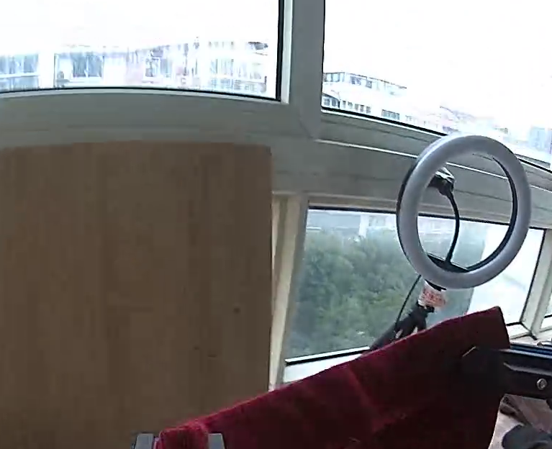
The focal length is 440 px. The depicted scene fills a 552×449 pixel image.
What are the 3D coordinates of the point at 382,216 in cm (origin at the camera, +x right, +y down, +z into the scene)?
(19.3, -2.0, 79.4)

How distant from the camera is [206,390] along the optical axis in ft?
1.72

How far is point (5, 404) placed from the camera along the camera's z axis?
0.40 meters

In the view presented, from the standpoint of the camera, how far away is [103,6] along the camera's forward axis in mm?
470

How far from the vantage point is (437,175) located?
695mm

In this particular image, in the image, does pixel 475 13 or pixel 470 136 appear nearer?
pixel 470 136

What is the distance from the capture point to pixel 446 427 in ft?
0.51

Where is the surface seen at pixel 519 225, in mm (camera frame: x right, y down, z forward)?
(404, -22, 657)

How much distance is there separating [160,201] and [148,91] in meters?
0.14

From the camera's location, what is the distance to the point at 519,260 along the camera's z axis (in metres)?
1.07

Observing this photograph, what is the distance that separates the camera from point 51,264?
0.43m

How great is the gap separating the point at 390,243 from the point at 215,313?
42.2cm

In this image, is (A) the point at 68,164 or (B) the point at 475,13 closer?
(A) the point at 68,164

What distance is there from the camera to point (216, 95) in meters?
0.54

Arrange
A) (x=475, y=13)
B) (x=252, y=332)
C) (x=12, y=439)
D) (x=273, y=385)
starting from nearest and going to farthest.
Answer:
1. (x=12, y=439)
2. (x=252, y=332)
3. (x=273, y=385)
4. (x=475, y=13)

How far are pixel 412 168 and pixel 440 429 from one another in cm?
51.0

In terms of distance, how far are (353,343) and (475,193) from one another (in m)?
0.38
